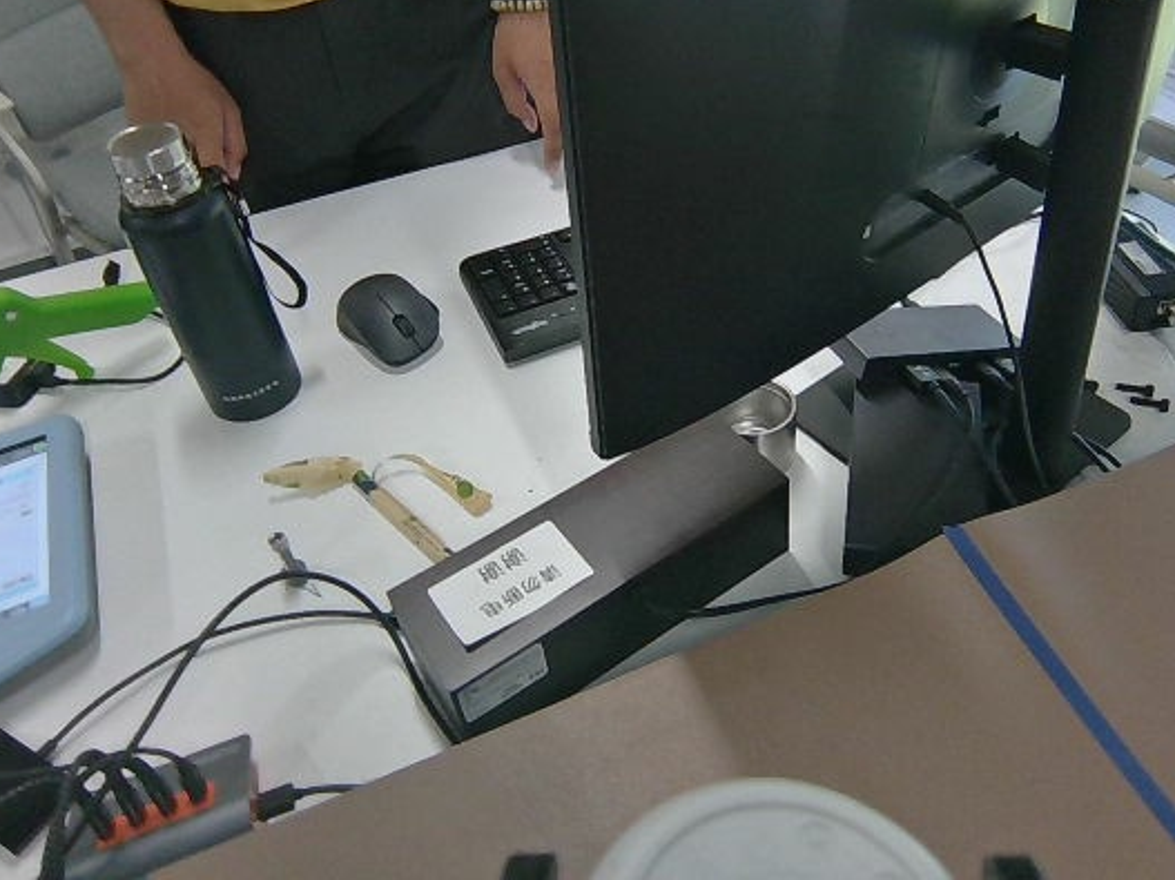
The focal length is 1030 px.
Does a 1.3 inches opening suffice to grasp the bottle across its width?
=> no
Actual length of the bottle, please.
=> 9.0 inches
